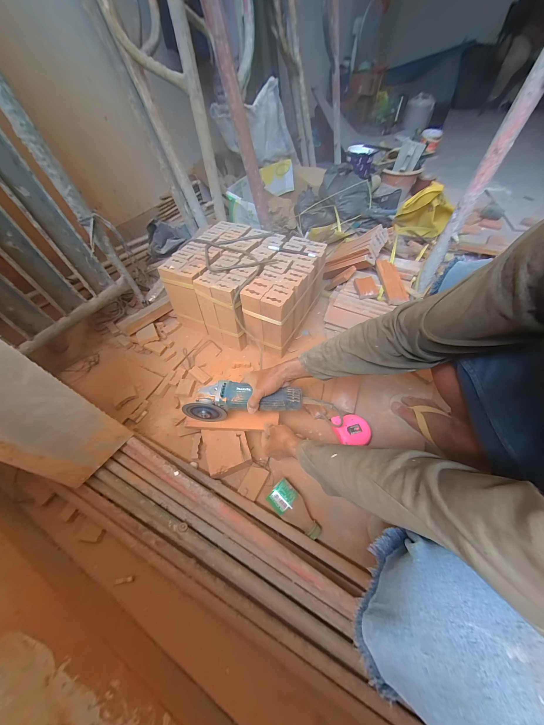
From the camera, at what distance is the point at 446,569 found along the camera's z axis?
0.597ft

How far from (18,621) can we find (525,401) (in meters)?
0.77

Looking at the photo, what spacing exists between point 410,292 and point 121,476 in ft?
3.22

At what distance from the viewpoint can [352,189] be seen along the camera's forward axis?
1.08 m

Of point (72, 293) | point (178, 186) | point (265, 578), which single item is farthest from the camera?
point (178, 186)

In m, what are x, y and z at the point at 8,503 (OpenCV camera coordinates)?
(-0.581, 0.312, 0.513)

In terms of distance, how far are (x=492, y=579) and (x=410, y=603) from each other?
61mm

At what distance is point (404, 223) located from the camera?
3.463 ft

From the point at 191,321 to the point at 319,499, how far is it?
0.66m

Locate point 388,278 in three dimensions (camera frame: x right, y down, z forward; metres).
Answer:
(0.407, -0.293, 0.808)

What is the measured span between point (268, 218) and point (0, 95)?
2.065 ft

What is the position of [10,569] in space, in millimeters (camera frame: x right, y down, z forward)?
(-415, 328, 369)

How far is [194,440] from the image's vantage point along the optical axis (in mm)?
604

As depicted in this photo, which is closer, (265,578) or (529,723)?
(529,723)

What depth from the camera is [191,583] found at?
1.398ft

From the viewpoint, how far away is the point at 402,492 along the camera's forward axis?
9.62 inches

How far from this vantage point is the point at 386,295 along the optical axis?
79.6 cm

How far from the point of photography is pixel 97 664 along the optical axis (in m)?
0.31

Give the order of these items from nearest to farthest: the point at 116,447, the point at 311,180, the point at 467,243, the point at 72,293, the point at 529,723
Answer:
the point at 529,723, the point at 116,447, the point at 72,293, the point at 467,243, the point at 311,180

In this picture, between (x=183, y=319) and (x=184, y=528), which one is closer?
(x=184, y=528)

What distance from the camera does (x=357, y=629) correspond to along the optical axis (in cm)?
19.5

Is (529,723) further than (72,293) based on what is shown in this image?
No

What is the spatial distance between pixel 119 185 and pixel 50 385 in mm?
1161
